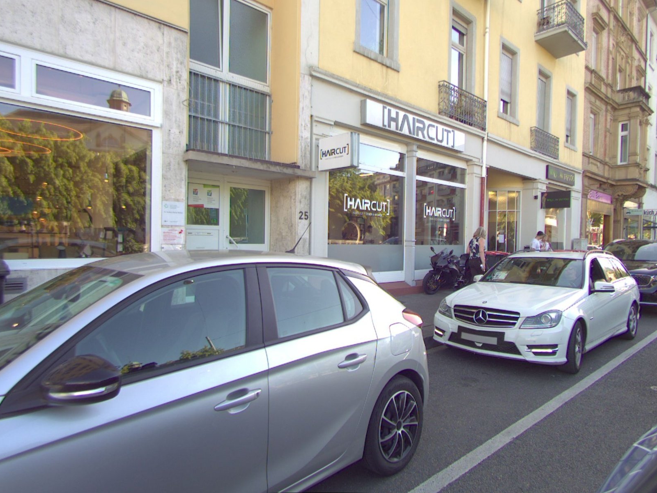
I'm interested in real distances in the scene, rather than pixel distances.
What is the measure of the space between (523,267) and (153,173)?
20.1 ft

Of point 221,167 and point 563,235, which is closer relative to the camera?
point 221,167

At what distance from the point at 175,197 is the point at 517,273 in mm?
5747

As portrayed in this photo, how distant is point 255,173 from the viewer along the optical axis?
7.74 m

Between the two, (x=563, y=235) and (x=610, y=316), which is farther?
(x=563, y=235)

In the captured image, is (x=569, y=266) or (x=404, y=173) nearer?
(x=569, y=266)

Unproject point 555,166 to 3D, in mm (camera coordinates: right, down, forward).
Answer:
(8786, -3005, 15980)

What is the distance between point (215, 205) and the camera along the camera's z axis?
748 cm

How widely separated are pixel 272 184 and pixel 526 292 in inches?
199

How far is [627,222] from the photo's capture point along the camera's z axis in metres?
23.1

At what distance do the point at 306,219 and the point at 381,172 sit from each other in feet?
8.89

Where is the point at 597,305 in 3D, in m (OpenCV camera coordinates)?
(3.48, 0.73, 5.38)

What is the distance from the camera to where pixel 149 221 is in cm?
598

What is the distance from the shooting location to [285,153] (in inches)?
311

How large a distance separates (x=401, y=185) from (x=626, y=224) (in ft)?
75.7

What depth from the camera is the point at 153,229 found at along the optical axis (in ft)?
19.5

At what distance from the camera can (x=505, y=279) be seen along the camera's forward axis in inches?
246

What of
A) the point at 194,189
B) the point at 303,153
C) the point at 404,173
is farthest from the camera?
the point at 404,173

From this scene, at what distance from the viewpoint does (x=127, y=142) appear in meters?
7.51

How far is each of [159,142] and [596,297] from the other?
21.0 ft

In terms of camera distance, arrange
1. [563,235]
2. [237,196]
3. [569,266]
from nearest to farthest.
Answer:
[569,266] → [237,196] → [563,235]

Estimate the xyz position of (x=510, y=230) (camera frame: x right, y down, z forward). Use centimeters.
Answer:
(759, -64, 1729)

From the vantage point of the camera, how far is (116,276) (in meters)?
1.84
